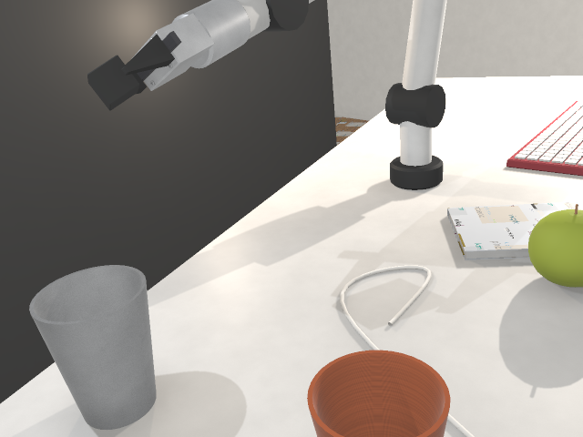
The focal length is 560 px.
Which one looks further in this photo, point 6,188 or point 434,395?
point 6,188

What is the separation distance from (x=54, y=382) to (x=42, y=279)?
1.396 ft

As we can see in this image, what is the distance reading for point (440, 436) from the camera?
0.311 metres

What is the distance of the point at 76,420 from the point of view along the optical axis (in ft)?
1.528

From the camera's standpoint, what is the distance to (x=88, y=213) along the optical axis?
3.176 feet

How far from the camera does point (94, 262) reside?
991mm

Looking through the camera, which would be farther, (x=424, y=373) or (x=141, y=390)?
(x=141, y=390)

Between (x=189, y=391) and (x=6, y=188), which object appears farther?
(x=6, y=188)

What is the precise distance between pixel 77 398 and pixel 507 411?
1.102ft

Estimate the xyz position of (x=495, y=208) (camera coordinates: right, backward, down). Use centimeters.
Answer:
(27.3, -74.5, -1.4)

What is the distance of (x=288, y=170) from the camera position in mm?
1626

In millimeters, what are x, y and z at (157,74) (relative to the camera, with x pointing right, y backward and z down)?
(-122, -503, -131)

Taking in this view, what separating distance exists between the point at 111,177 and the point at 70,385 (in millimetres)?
627

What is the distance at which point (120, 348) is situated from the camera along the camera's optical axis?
0.420 m

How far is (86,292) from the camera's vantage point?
47.5cm

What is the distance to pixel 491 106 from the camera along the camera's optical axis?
1.300 metres

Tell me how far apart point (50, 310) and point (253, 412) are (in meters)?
0.184

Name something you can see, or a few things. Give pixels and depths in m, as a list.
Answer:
- cup [101,343]: 0.409 m
- block [112,83]: 0.451 m
